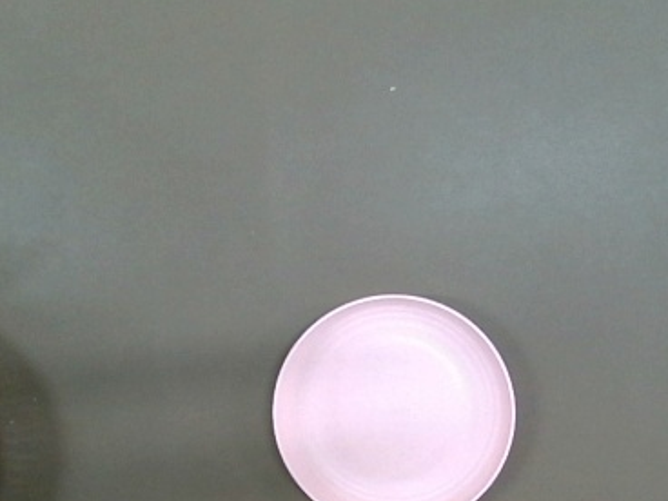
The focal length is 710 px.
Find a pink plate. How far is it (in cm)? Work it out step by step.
Position in the image: (391, 412)
Edges: (271, 412), (516, 412)
Apparent span = 516 − 271 = 245 px
Real span ≈ 19.9 cm
Depth = focal length × real span ÷ apparent span = 710 × 19.9 ÷ 245 = 57.7 cm
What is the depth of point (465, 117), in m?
0.560
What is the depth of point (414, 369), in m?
0.579
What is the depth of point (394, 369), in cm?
57.9
